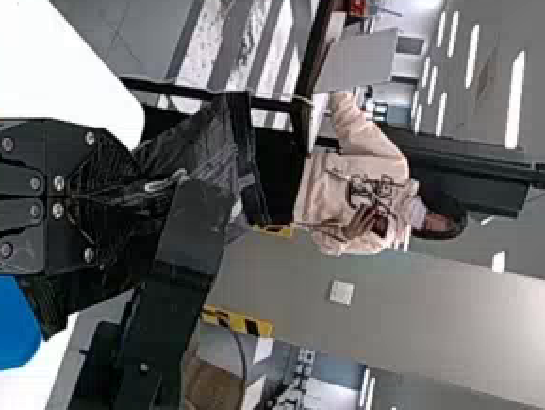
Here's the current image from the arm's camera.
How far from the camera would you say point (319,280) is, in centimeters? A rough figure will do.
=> Around 252 cm.
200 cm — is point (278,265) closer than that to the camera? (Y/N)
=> N.
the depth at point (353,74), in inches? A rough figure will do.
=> Somewhere near 50 in.
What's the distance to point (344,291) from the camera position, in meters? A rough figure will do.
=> About 2.47 m from the camera.
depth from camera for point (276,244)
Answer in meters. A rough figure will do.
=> It's 2.61 m away.
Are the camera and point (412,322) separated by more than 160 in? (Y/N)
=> N.
